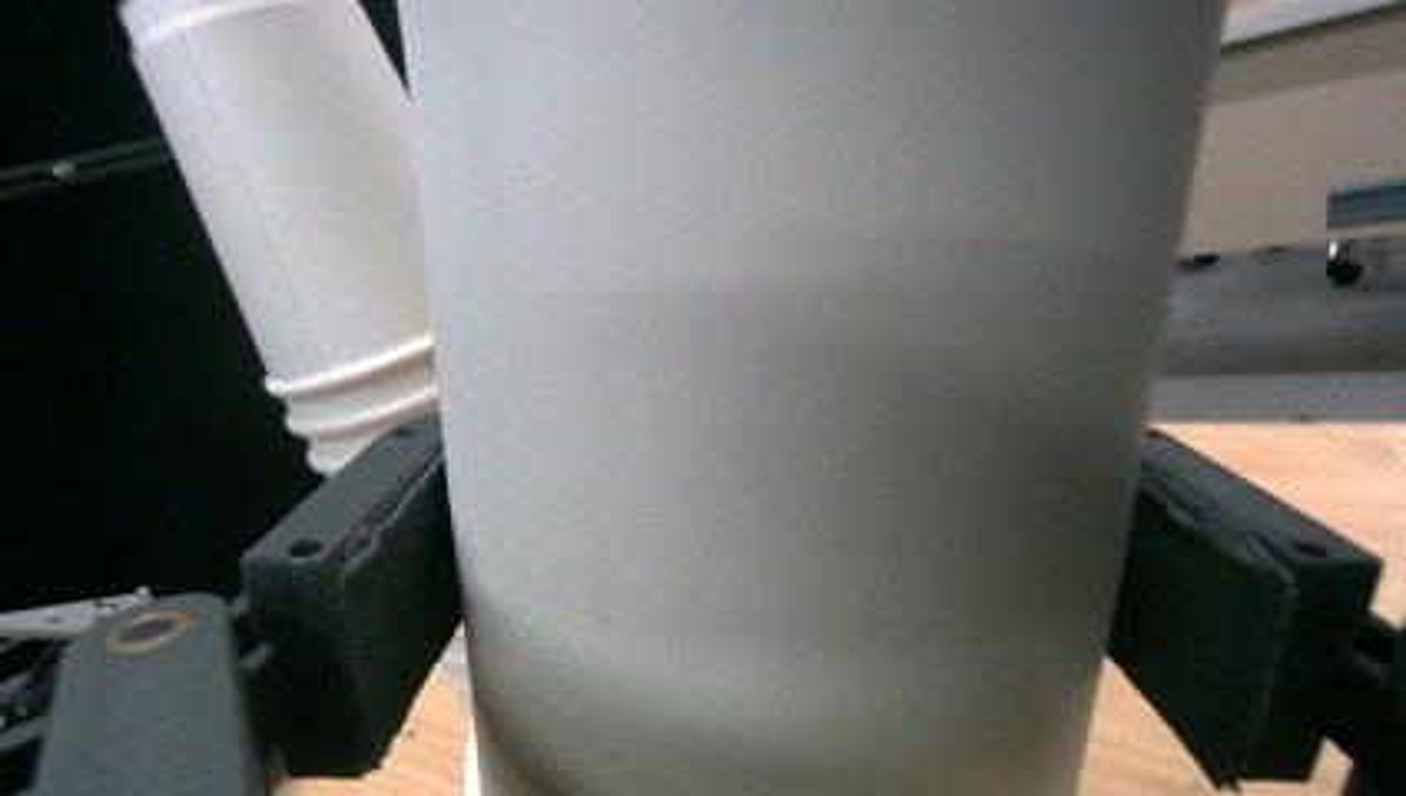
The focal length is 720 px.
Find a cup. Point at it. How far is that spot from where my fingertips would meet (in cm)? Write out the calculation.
Where the fingertips would meet: pixel (758, 439), depth ≈ 11.2 cm
Cup: pixel (797, 379), depth ≈ 5.2 cm
Ahead = object depth − fingertip depth = 5.2 − 11.2 = -6.0 cm
Right of the fingertips ≈ -0.2 cm
Down from the fingertips ≈ -0.8 cm
Distance = √(ahead² + right² + down²) = √((-6.0)² + (-0.2)² + (-0.8)²) = 6.1 cm
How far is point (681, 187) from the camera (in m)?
0.049
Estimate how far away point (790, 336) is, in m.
0.051
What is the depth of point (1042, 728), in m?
0.068
